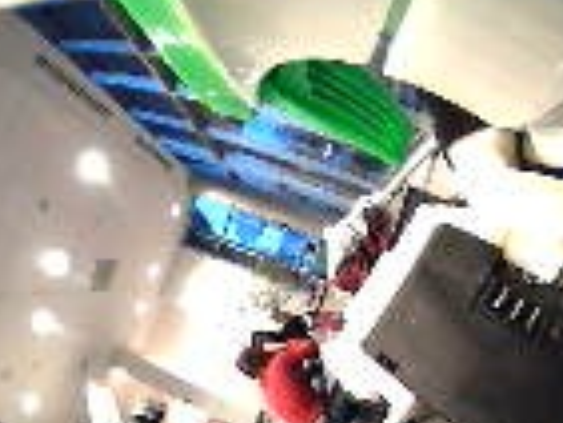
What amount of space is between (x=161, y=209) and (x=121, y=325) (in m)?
2.564

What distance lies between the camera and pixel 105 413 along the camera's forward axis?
327.0 cm

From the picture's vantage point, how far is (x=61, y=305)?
12.782 feet

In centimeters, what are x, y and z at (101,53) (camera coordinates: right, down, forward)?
(-240.7, -228.2, 364.7)

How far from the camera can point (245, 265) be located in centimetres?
673.7

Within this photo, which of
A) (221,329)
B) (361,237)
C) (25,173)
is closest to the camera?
(361,237)

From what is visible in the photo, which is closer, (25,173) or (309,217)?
(25,173)

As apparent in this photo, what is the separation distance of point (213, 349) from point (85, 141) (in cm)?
468.6

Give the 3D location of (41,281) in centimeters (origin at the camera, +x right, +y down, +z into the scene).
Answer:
(-340.4, 80.3, 350.1)

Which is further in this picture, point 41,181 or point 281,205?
point 281,205

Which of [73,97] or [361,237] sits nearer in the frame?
[361,237]

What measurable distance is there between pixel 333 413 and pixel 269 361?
56.3 centimetres

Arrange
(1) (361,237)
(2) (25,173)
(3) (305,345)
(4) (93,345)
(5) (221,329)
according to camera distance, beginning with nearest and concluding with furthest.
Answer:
(1) (361,237) < (3) (305,345) < (2) (25,173) < (4) (93,345) < (5) (221,329)

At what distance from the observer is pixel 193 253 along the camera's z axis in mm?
6946

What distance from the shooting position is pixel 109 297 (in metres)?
5.012

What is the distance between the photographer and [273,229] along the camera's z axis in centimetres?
683.9

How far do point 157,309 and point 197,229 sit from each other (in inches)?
84.29

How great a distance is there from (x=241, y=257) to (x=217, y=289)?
3.006 ft

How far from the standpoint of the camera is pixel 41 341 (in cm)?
349.5

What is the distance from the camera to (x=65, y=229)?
386.8 centimetres

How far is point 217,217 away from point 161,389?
4169mm

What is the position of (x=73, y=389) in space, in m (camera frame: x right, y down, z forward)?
(-3.809, 2.963, 4.097)

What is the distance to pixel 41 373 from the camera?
11.334ft
